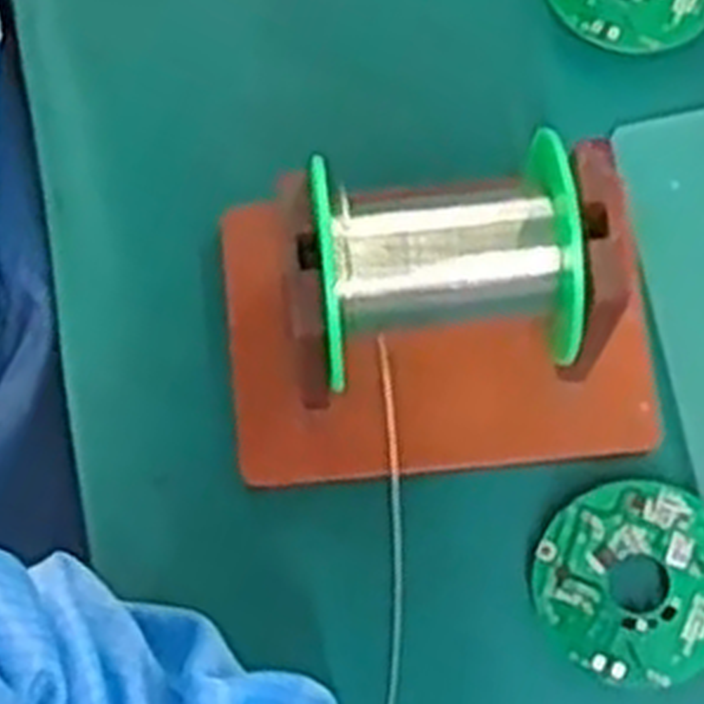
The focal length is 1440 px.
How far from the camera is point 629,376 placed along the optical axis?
0.488 meters

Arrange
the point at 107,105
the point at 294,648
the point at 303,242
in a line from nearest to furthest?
the point at 303,242
the point at 294,648
the point at 107,105

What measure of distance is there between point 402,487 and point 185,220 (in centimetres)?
12.5

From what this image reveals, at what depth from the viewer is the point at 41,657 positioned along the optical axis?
38.4 centimetres

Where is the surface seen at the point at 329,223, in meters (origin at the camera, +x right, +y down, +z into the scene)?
(-0.006, -0.036, 0.409)

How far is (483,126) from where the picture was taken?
1.725 feet

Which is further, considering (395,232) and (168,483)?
(168,483)

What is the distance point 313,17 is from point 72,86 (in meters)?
0.090

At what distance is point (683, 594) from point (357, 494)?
0.359 ft

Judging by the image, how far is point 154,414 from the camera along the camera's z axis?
0.489 m

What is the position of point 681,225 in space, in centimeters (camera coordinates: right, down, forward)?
(11.4, -4.3, 51.1)

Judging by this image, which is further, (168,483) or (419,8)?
(419,8)

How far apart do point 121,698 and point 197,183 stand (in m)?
0.197

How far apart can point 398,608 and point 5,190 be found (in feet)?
0.714

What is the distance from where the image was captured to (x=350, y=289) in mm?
419

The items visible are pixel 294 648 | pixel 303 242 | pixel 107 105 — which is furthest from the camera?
pixel 107 105

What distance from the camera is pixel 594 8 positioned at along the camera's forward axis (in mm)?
524

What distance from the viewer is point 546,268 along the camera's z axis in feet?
1.389

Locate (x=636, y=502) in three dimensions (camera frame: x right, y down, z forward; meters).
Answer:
(0.092, 0.049, 0.466)

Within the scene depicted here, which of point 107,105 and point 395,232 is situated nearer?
point 395,232

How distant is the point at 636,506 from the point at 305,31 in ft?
0.683

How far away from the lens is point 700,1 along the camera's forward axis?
526 millimetres

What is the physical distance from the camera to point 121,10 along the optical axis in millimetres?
525
